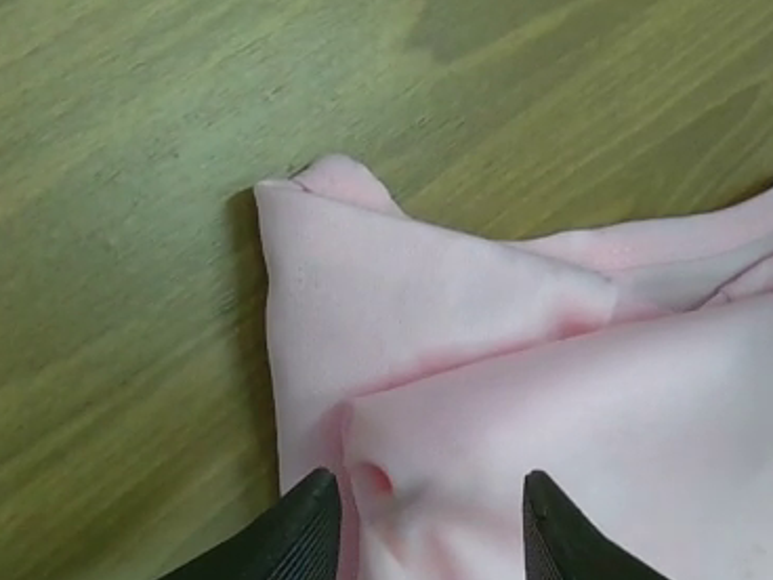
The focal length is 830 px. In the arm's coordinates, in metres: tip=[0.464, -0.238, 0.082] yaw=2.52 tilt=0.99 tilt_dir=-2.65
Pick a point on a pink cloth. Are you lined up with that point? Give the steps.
Pink cloth: pixel (666, 438)
Spot straight below the gripper: (318, 461)
Offset right in the picture ~ 0.102 m
Offset up in the picture ~ 0.000 m
Picture right, in the arm's axes = (cos(yaw), sin(yaw)) = (cos(2.52), sin(2.52)) = (-0.813, 0.582)
Picture up, in the arm's axes = (-sin(yaw), cos(yaw)) = (-0.582, -0.813)
Move = offset right * picture right + offset up * picture up = 0.102 * (-0.813, 0.582) + 0.000 * (-0.582, -0.813) = (-0.083, 0.059) m
Target = tip + move = (0.464, -0.238) + (-0.083, 0.059) = (0.381, -0.179) m
Length of the move = sqrt((-0.083)**2 + 0.059**2) = 0.102 m
Lined up (within 0.02 m)? 0.102 >= 0.02, so no
